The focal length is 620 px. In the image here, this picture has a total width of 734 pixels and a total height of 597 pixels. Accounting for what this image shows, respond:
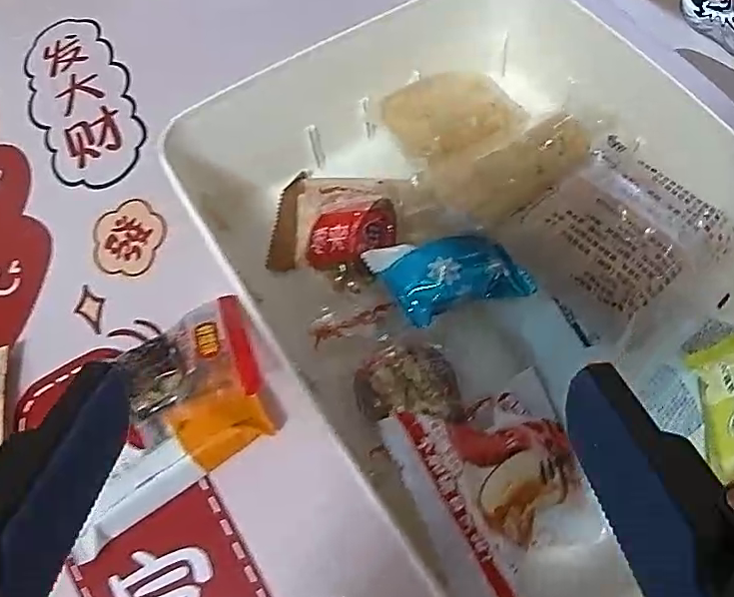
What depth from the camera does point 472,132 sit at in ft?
1.08

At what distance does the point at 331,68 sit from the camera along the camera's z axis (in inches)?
12.41

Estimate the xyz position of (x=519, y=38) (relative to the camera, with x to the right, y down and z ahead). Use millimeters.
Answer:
(100, -164, 360)

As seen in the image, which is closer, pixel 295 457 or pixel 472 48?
pixel 295 457

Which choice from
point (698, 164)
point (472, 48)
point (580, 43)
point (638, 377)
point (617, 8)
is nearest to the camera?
point (638, 377)

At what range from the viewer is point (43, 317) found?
1.108ft

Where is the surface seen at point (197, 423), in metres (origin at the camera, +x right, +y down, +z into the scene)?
(-0.079, 0.061, 0.281)

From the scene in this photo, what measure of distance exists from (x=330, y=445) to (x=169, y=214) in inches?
6.90

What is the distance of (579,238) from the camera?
0.27 m

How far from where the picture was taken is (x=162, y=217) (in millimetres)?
364

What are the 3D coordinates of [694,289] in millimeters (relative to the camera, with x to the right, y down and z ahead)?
(148, 0, 251)

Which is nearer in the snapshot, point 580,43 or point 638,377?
point 638,377

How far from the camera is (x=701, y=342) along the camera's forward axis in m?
0.26

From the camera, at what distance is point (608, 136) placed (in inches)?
11.67

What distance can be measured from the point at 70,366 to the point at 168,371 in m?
0.08

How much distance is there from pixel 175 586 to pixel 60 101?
0.36m

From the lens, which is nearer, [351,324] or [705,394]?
[705,394]

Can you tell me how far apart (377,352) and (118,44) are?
1.131ft

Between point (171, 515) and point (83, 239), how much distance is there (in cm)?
18.4

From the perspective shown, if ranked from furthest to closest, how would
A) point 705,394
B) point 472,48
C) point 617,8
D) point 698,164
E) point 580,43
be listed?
point 617,8, point 472,48, point 580,43, point 698,164, point 705,394

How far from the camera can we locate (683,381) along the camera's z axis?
25.3cm

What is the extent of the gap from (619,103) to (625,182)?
0.07m

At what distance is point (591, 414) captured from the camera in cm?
10.9
